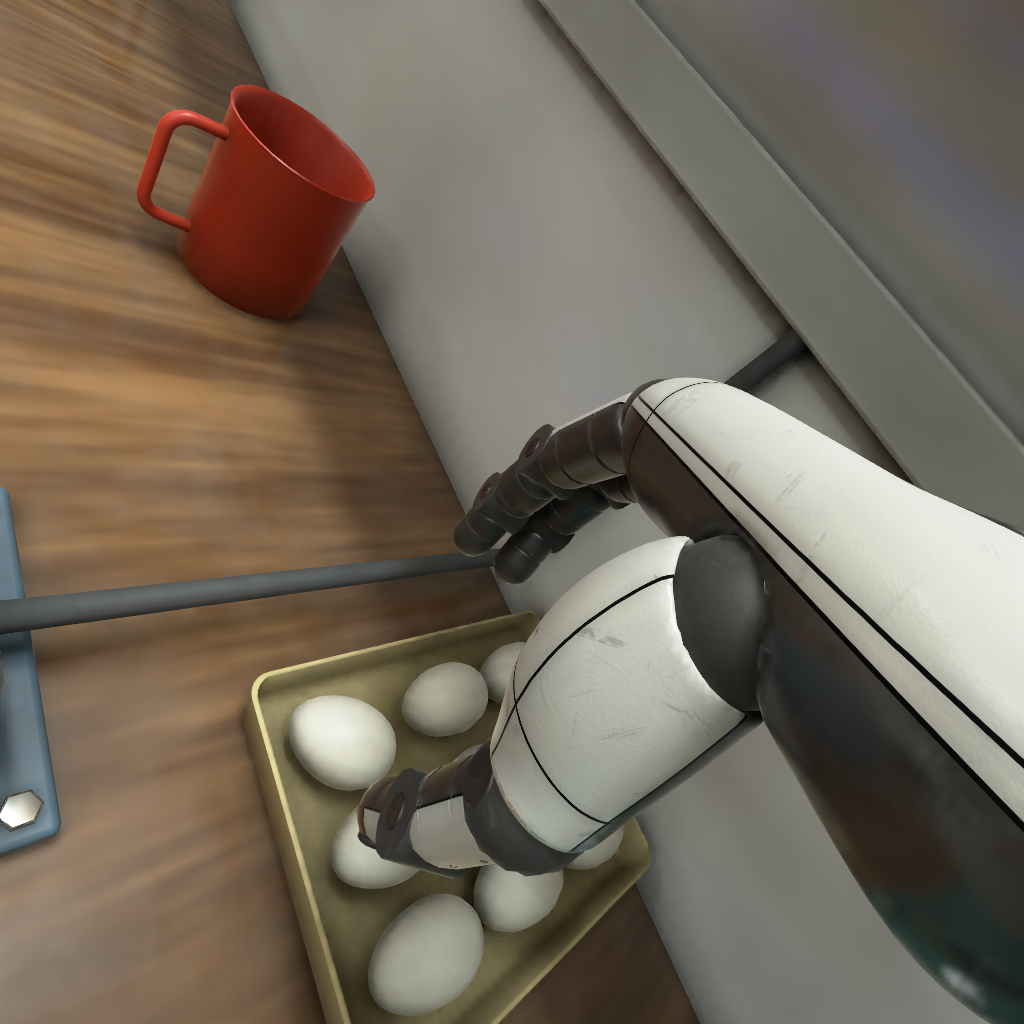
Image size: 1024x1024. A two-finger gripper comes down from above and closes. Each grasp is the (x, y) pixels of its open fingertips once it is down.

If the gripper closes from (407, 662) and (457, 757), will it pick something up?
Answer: Yes

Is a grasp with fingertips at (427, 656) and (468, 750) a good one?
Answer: Yes

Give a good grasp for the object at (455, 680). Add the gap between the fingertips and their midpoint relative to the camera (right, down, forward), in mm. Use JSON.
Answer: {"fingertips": [[408, 663], [458, 756]], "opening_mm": 66, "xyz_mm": [-51, 127, 378]}

